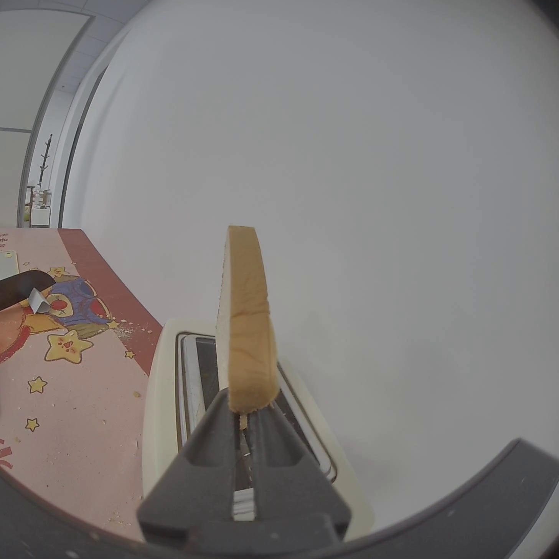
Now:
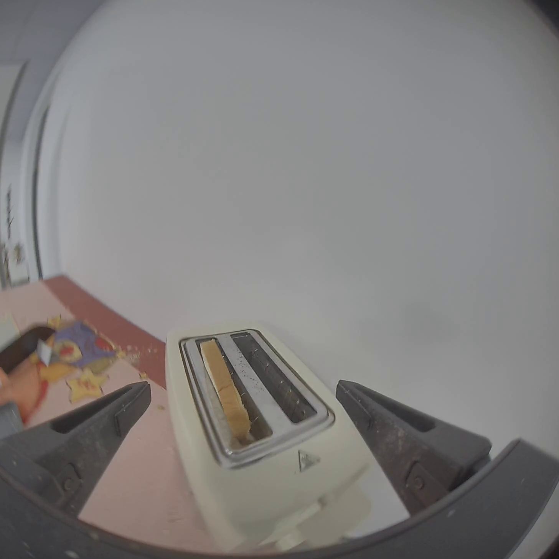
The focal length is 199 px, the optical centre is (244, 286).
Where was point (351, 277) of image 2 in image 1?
[383, 314]
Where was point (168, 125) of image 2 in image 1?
[227, 105]
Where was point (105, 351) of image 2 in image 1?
[97, 317]
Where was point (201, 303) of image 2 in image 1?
[211, 297]
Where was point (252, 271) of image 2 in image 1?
[276, 278]
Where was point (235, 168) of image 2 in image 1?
[288, 164]
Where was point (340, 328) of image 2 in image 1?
[355, 365]
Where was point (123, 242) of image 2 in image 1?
[148, 213]
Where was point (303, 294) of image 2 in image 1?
[326, 318]
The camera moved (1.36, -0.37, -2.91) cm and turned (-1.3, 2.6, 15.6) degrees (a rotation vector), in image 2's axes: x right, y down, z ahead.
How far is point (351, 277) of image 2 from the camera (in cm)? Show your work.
In image 1: (383, 314)
Lens distortion: too large to triangulate
Estimated depth ≈ 22.3 cm
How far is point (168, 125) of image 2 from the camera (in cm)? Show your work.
In image 1: (227, 105)
Lens distortion: too large to triangulate
Estimated depth ≈ 29.8 cm
